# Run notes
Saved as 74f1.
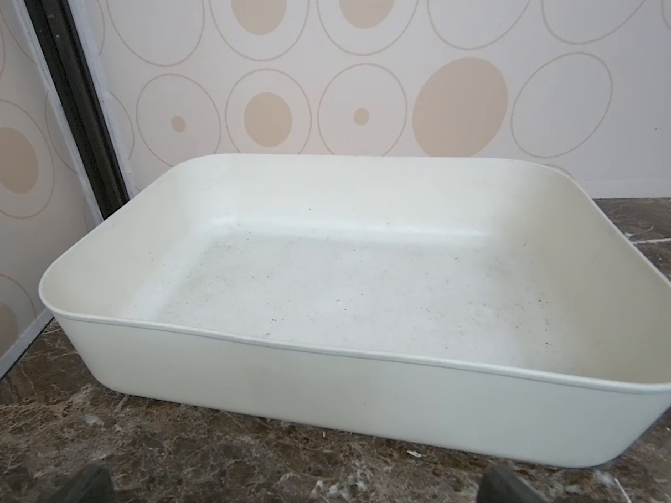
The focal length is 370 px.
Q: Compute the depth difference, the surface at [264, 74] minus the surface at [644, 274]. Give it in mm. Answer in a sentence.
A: The surface at [264, 74] sits deeper in the scene than the surface at [644, 274], by 201 mm.
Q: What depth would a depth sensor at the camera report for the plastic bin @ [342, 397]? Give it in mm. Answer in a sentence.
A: The plastic bin @ [342, 397] has a depth from the camera of 193 mm.
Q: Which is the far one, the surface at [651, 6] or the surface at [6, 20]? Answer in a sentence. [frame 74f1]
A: Comparing the surface at [651, 6] with the surface at [6, 20], the object at greater depth is the surface at [651, 6].
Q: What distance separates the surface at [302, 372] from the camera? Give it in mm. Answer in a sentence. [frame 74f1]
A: By my estimate, the surface at [302, 372] is 186 mm from the camera.
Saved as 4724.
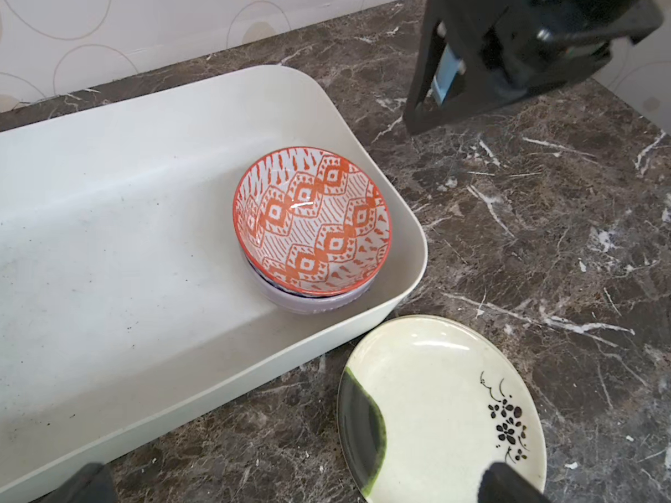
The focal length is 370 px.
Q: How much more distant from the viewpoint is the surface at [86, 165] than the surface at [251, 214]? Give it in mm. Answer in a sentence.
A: The depth of the surface at [86, 165] minus the depth of the surface at [251, 214] comes out to 44 mm.
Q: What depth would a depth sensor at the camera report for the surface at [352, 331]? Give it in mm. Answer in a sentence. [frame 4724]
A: Seen from the camera, the surface at [352, 331] lies at a depth of 271 mm.
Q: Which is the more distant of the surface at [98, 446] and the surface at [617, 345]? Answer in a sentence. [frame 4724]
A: Between the surface at [98, 446] and the surface at [617, 345], the one lying at greater depth is the surface at [617, 345].
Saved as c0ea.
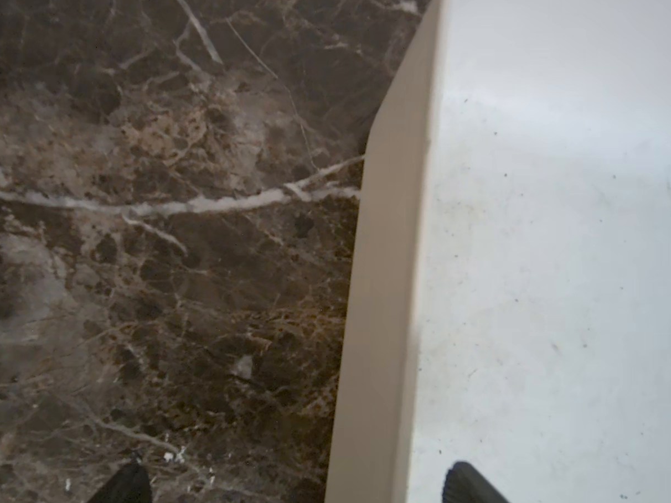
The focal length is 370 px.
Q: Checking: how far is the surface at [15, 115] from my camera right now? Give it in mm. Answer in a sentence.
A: The depth of the surface at [15, 115] is 130 mm.
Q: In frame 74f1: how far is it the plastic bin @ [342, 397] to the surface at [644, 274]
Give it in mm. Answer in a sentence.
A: The segment joining the plastic bin @ [342, 397] and the surface at [644, 274] has a length of 183 mm.
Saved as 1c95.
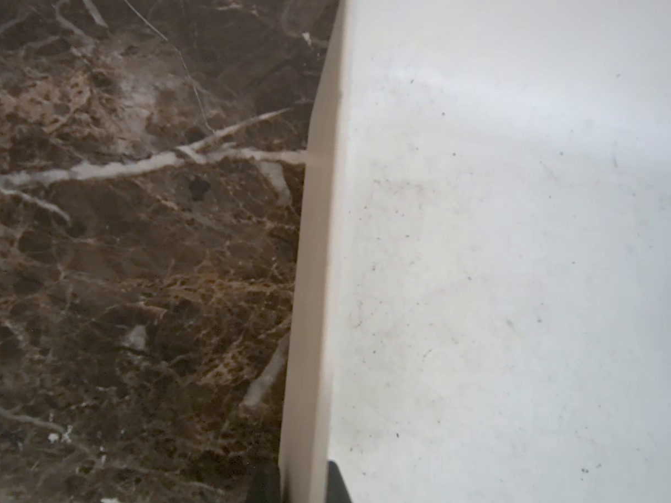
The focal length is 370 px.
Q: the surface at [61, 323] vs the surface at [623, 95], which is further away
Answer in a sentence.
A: Between the surface at [61, 323] and the surface at [623, 95], the object deeper in the scene is the surface at [623, 95].
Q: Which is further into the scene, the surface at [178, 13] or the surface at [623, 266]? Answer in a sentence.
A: Between the surface at [178, 13] and the surface at [623, 266], the greater distance from the camera belongs to the surface at [623, 266].
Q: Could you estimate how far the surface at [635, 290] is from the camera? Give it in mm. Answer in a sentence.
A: The distance between the lens and the surface at [635, 290] is 176 mm.
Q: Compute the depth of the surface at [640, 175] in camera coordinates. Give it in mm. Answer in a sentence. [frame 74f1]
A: The range from the camera to the surface at [640, 175] is 502 mm.
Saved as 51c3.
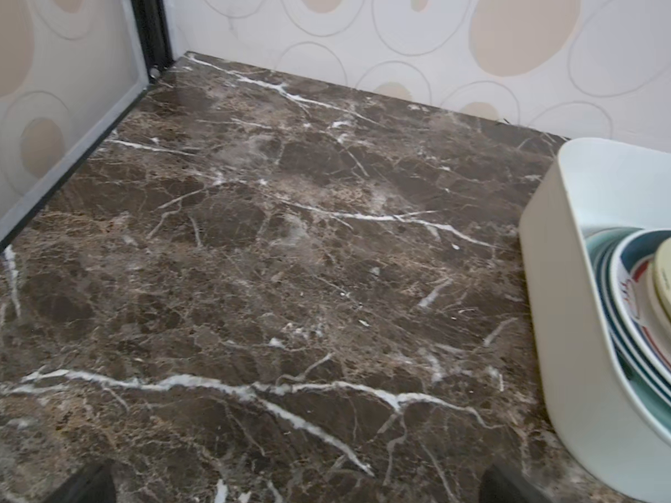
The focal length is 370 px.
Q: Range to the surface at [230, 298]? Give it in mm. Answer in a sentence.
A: The surface at [230, 298] is at a depth of 279 mm.
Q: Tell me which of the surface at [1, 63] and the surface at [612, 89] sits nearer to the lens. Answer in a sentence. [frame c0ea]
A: Measured from the camera, the closer of the surface at [1, 63] and the surface at [612, 89] is the surface at [1, 63].
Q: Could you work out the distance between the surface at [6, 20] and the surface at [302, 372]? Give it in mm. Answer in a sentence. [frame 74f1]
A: distance from the surface at [6, 20] to the surface at [302, 372] is roughly 428 mm
